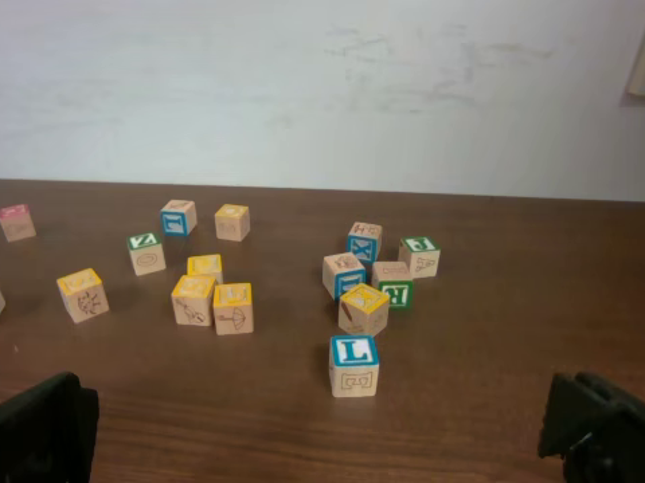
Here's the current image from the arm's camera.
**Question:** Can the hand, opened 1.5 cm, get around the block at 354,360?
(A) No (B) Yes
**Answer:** A

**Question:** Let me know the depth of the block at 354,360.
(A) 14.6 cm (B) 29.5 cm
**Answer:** B

